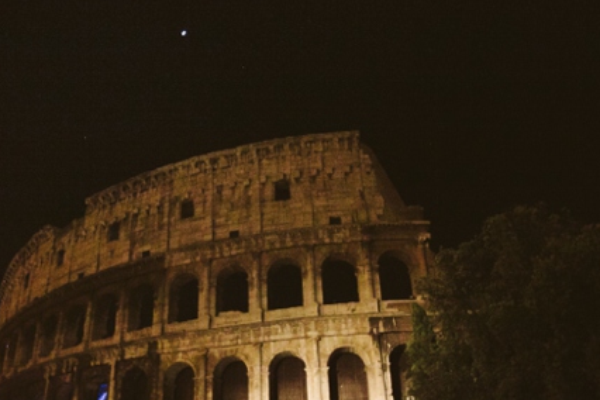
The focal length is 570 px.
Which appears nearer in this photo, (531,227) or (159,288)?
(531,227)

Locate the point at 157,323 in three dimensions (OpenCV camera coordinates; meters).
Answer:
(-7.24, 6.28, 27.64)

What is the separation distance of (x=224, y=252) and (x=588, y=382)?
18.5 meters

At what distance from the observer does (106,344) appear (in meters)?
28.4

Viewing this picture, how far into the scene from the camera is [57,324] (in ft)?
107

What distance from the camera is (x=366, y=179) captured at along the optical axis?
2957 centimetres

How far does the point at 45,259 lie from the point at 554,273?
105 ft

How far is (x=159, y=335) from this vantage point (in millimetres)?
27107

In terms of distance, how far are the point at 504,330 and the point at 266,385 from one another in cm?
1326

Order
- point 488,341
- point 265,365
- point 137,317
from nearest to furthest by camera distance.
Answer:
1. point 488,341
2. point 265,365
3. point 137,317

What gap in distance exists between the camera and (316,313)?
1002 inches

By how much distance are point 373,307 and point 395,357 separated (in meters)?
2.90

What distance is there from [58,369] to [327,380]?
15432 mm

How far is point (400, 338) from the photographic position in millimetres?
24743

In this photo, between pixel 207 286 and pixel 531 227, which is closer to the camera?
pixel 531 227

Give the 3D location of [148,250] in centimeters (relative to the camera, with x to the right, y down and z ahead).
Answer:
(-850, 289, 3097)

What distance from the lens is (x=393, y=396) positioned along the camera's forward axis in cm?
2425

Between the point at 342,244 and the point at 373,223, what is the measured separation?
70.4 inches

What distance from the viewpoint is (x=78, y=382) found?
28267mm

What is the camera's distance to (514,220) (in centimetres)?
1670

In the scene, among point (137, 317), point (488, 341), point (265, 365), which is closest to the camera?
point (488, 341)

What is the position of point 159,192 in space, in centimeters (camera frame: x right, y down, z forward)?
(-817, -32, 3244)

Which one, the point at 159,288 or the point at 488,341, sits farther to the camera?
the point at 159,288
